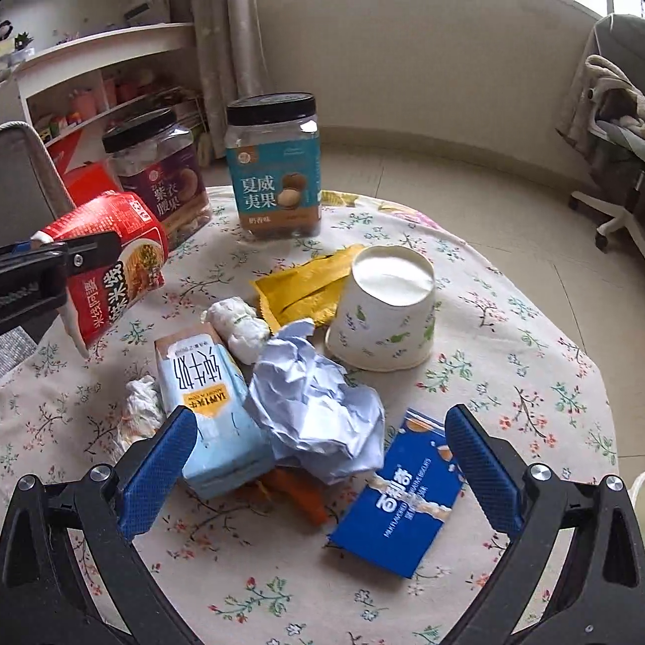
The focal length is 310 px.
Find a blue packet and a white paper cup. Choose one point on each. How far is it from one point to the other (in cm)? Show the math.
Blue packet: pixel (403, 504), depth ≈ 14.8 cm
White paper cup: pixel (381, 328), depth ≈ 18.6 cm
Gap across the image ≈ 10.1 cm
Depth gap = 18.6 − 14.8 = 3.8 cm
Total distance = √(gap across the image² + depth gap²) = √(10.1² + 3.8²) = 10.8 cm
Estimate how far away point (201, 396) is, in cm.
16.9
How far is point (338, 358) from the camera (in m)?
0.24
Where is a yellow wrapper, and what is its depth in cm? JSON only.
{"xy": [307, 290], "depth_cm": 25.0}
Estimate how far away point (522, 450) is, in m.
0.17
